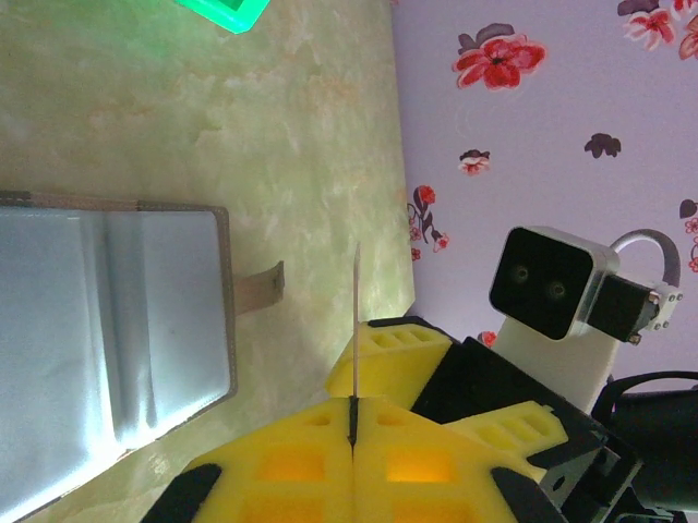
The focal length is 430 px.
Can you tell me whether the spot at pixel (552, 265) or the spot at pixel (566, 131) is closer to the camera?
the spot at pixel (552, 265)
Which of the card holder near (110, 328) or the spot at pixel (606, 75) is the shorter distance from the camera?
the card holder near (110, 328)
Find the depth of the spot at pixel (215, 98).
about 23.5 cm
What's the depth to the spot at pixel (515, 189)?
about 60.7 cm
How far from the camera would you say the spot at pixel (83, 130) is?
about 16.2 cm
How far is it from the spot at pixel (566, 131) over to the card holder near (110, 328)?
about 59.4 cm
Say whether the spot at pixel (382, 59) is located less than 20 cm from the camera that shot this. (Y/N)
N
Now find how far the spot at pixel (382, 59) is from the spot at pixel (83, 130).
about 44.9 cm
